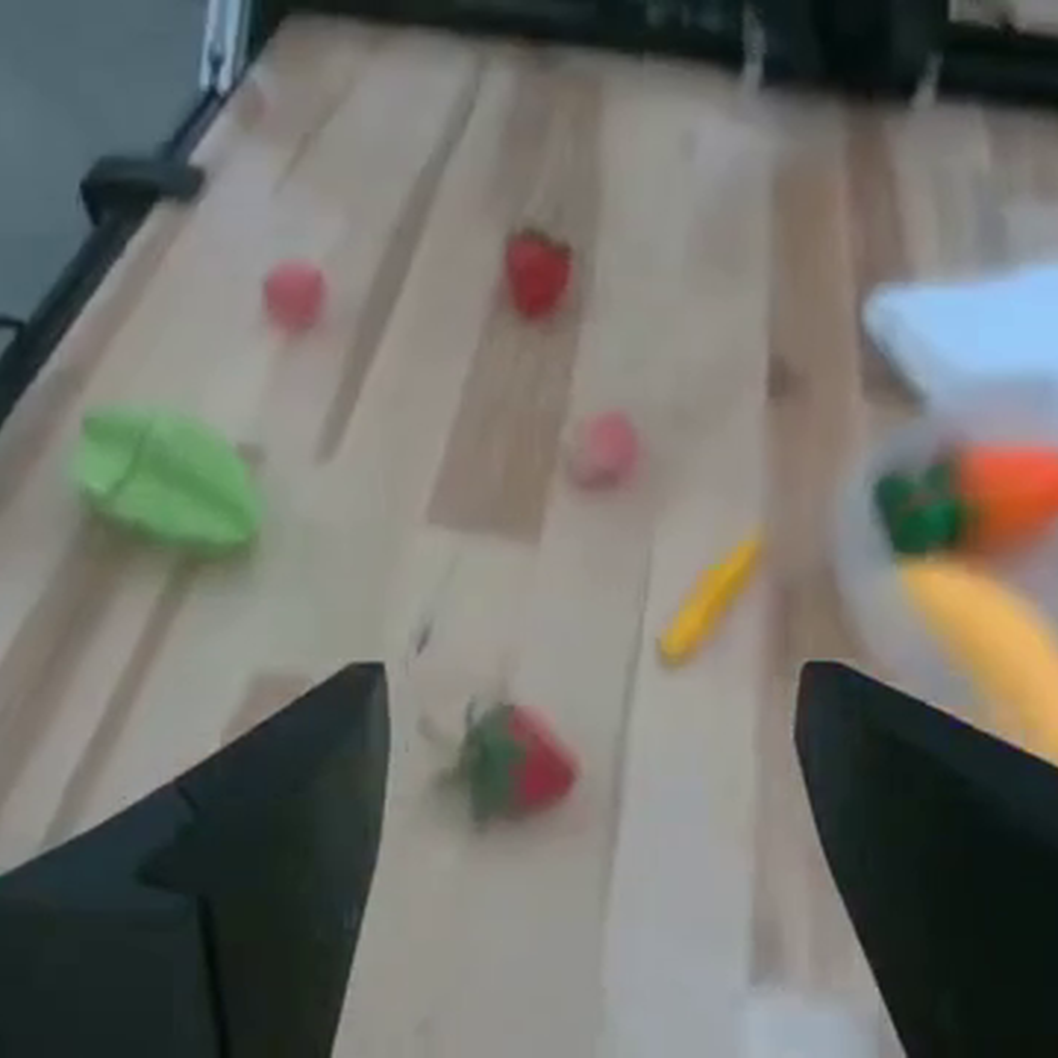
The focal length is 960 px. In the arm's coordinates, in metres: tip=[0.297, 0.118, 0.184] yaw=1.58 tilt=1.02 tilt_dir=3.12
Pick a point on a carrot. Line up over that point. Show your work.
Carrot: pixel (1021, 483)
Spot straight below the gripper: (504, 1042)
Gap right in the image ≈ 0.188 m
Gap up in the image ≈ 0.178 m
Image right, in the arm's axes = (cos(yaw), sin(yaw)) = (cos(1.58), sin(1.58)) = (-0.009, 1.000)
Image up, in the arm's axes = (-sin(yaw), cos(yaw)) = (-1.000, -0.009)
Move = gap right × image right + gap up × image up = 0.188 × (-0.009, 1.000) + 0.178 × (-1.000, -0.009) = (-0.180, 0.186) m
Goal = tip + move = (0.297, 0.118) + (-0.180, 0.186) = (0.117, 0.304) m
Length of the move = √((-0.180)² + 0.186²) = 0.259 m
Lined up already (within 0.02 m)? 0.259 ≥ 0.02, so no
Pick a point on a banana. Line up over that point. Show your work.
Banana: pixel (994, 633)
Spot straight below the gripper: (504, 1042)
Gap right in the image ≈ 0.160 m
Gap up in the image ≈ 0.116 m
Image right, in the arm's axes = (cos(yaw), sin(yaw)) = (cos(1.58), sin(1.58)) = (-0.009, 1.000)
Image up, in the arm's axes = (-sin(yaw), cos(yaw)) = (-1.000, -0.009)
Move = gap right × image right + gap up × image up = 0.160 × (-0.009, 1.000) + 0.116 × (-1.000, -0.009) = (-0.117, 0.159) m
Goal = tip + move = (0.297, 0.118) + (-0.117, 0.159) = (0.180, 0.277) m
Length of the move = √((-0.117)² + 0.159²) = 0.197 m
Lined up already (within 0.02 m)? 0.197 ≥ 0.02, so no
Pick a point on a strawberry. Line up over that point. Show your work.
Strawberry: pixel (539, 260)
Spot straight below the gripper: (504, 1042)
Gap right in the image ≈ 0.015 m
Gap up in the image ≈ 0.319 m
Image right, in the arm's axes = (cos(yaw), sin(yaw)) = (cos(1.58), sin(1.58)) = (-0.009, 1.000)
Image up, in the arm's axes = (-sin(yaw), cos(yaw)) = (-1.000, -0.009)
Move = gap right × image right + gap up × image up = 0.015 × (-0.009, 1.000) + 0.319 × (-1.000, -0.009) = (-0.319, 0.012) m
Goal = tip + move = (0.297, 0.118) + (-0.319, 0.012) = (-0.022, 0.130) m
Length of the move = √((-0.319)² + 0.012²) = 0.319 m
Lined up already (within 0.02 m)? 0.319 ≥ 0.02, so no
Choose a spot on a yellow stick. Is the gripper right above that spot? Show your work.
Yellow stick: pixel (721, 583)
Spot straight below the gripper: (504, 1042)
Gap right in the image ≈ 0.081 m
Gap up in the image ≈ 0.154 m
Image right, in the arm's axes = (cos(yaw), sin(yaw)) = (cos(1.58), sin(1.58)) = (-0.009, 1.000)
Image up, in the arm's axes = (-sin(yaw), cos(yaw)) = (-1.000, -0.009)
Move = gap right × image right + gap up × image up = 0.081 × (-0.009, 1.000) + 0.154 × (-1.000, -0.009) = (-0.155, 0.080) m
Goal = tip + move = (0.297, 0.118) + (-0.155, 0.080) = (0.142, 0.198) m
Length of the move = √((-0.155)² + 0.080²) = 0.174 m
Lined up (within 0.02 m)? 0.174 ≥ 0.02, so no
